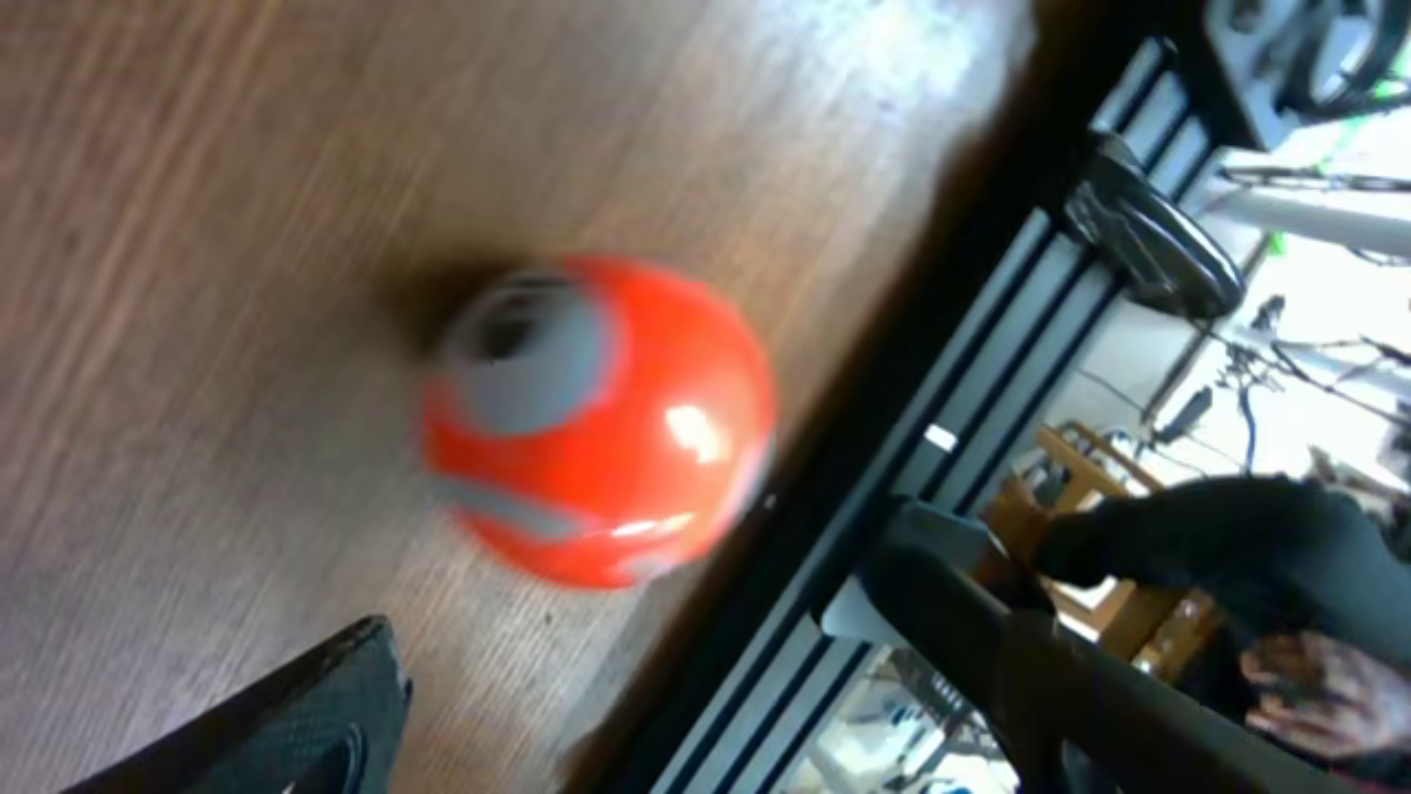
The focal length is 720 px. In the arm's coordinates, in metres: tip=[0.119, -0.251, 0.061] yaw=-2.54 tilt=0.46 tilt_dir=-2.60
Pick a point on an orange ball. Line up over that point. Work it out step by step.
Orange ball: at (600, 409)
Going straight down, the gripper lands at: (640, 553)
Error right in the image ≈ -0.003 m
Error up in the image ≈ 0.025 m
Image right, in the arm's axes = (cos(yaw), sin(yaw)) = (cos(-2.54), sin(-2.54)) = (-0.824, -0.566)
Image up, in the arm's axes = (-sin(yaw), cos(yaw)) = (0.566, -0.824)
Move = error right × image right + error up × image up = -0.003 × (-0.824, -0.566) + 0.025 × (0.566, -0.824) = (0.017, -0.019) m
New position = tip + move = (0.119, -0.251) + (0.017, -0.019) = (0.136, -0.270) m
Length of the move = √(0.017² + (-0.019)²) = 0.025 m
Lined up before the move (within 0.02 m)? 0.025 ≥ 0.02, so no
